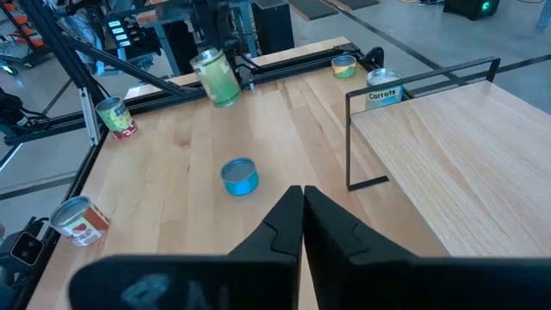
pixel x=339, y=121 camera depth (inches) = 24
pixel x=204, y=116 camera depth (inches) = 28
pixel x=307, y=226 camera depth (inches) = 4
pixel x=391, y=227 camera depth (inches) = 16
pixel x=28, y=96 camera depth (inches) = 126
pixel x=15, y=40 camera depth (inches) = 147
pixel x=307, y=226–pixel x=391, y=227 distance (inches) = 14
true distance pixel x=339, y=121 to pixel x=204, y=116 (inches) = 13
